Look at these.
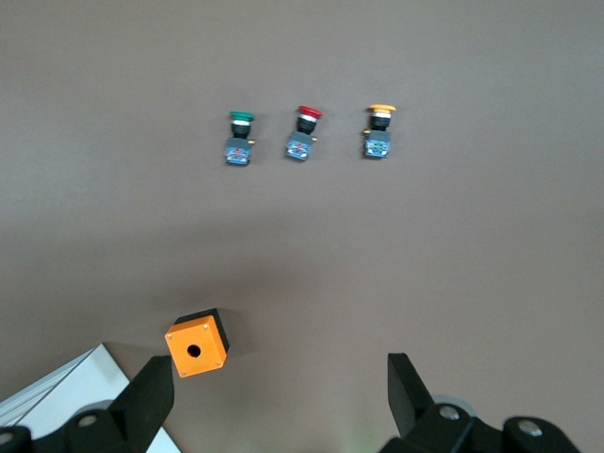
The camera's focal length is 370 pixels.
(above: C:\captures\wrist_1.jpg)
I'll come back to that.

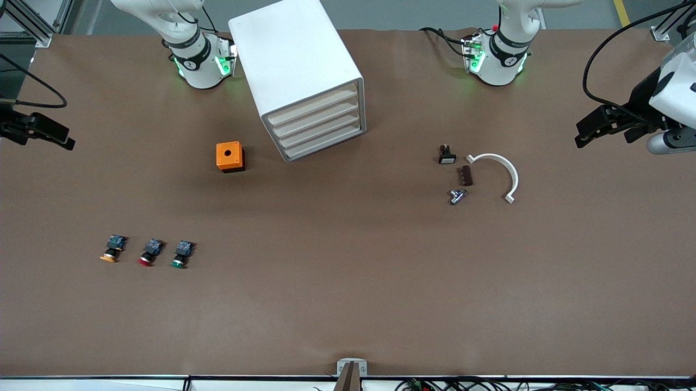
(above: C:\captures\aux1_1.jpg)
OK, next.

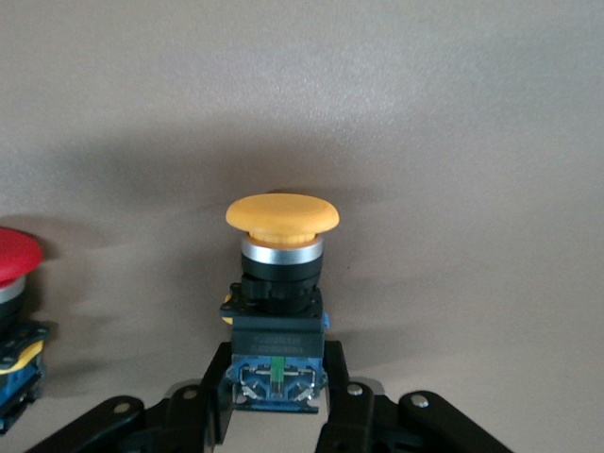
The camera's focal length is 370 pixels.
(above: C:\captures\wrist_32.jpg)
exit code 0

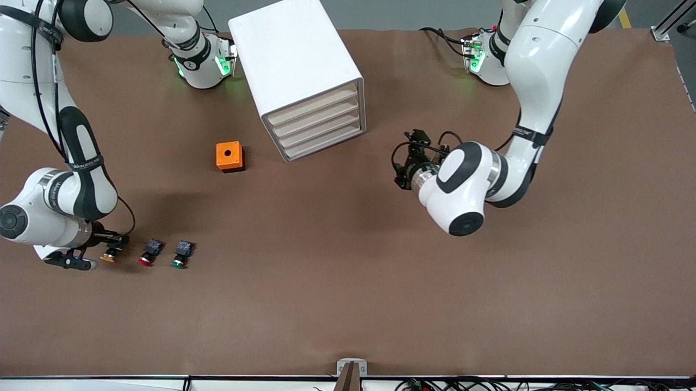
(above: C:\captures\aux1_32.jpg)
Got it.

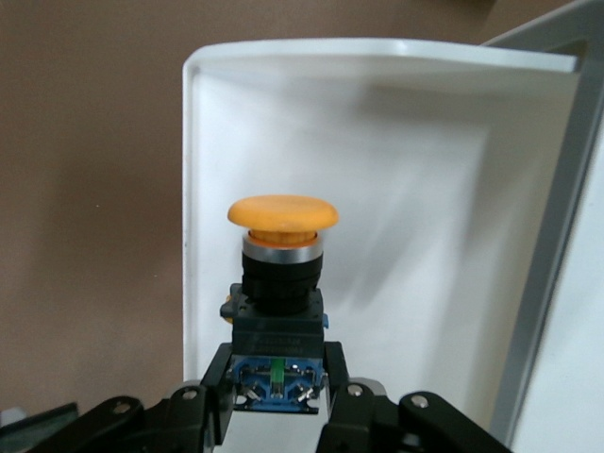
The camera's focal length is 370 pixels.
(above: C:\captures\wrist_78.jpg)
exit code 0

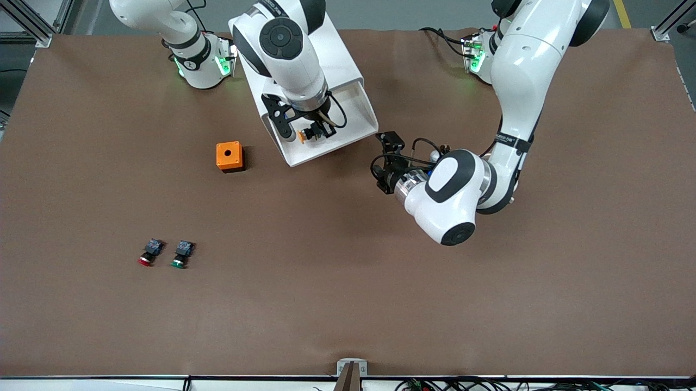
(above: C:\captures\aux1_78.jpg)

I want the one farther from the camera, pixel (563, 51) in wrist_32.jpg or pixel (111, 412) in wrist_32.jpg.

pixel (563, 51) in wrist_32.jpg

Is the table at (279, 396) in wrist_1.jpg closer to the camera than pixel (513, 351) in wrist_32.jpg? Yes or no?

no

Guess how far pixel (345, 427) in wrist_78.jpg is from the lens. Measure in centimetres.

around 9.1 cm

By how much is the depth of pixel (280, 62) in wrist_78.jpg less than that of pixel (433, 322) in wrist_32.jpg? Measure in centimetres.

3.3 cm

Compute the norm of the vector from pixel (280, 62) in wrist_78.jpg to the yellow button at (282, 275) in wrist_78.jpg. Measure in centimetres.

around 7.5 cm

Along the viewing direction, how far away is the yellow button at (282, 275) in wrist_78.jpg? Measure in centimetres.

around 12.9 cm

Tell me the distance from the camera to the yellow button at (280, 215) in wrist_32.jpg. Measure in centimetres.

around 12.5 cm

